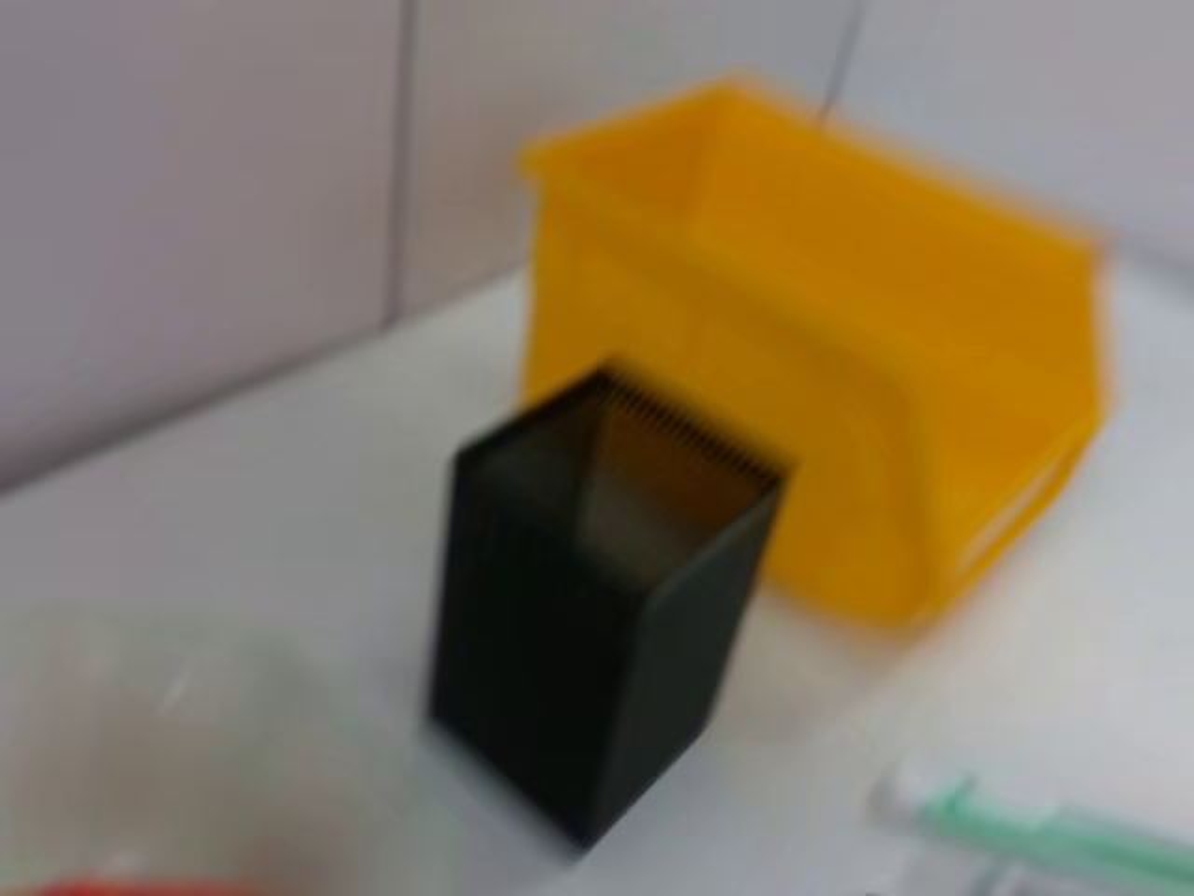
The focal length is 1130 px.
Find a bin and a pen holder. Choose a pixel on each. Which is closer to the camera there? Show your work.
Bin: at (840, 430), depth ≈ 39.0 cm
Pen holder: at (597, 626), depth ≈ 30.6 cm
Depths: 30.6 < 39.0
Answer: pen holder
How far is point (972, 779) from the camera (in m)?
0.401
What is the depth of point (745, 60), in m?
0.705
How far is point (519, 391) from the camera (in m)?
0.535
